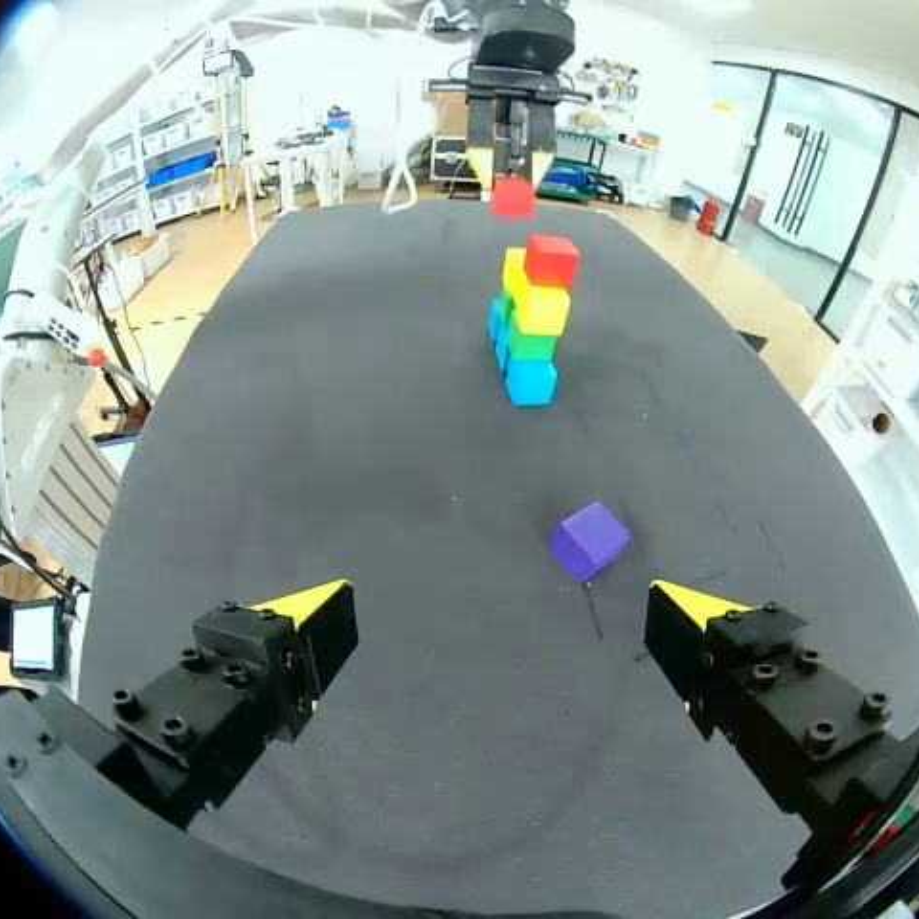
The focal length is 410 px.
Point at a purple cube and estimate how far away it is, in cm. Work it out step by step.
Pixel: (588, 538)
Edges: (564, 567), (614, 517)
Size in the image = sqrt((614 - 564)^2 + (567 - 517)^2) = 71 px
Actual size ≈ 4.0 cm
Depth = focal length * actual size / size in the image = 410 * 4.0 / 71 = 23.1 cm
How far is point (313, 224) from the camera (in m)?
0.555
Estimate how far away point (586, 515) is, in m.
0.219
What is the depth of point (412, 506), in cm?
24.2
